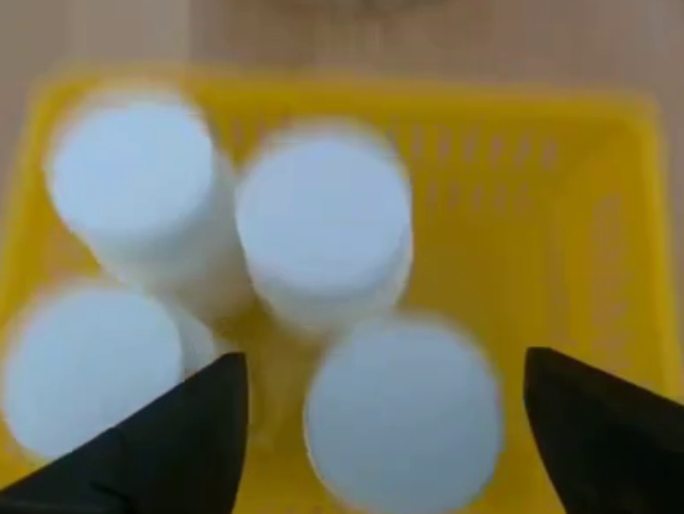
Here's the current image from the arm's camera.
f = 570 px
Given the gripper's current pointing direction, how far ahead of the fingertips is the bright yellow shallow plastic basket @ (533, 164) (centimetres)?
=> 6.0
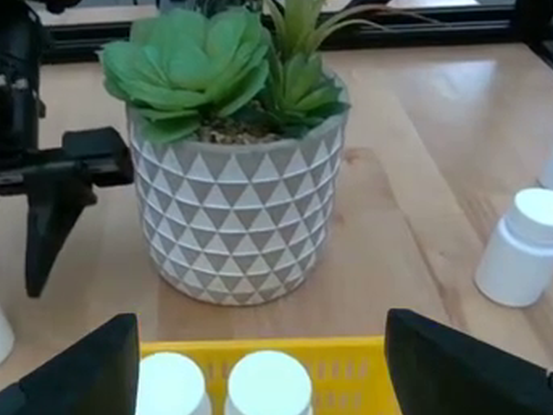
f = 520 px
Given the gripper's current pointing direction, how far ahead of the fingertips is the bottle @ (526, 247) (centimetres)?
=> 19.1
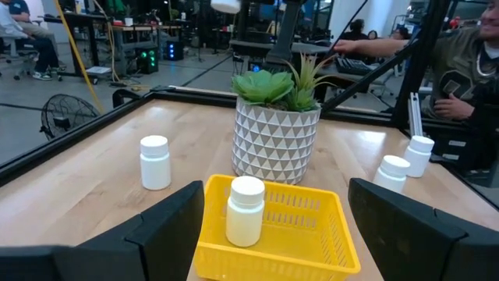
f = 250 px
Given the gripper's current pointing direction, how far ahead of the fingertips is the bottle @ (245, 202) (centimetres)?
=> 12.4
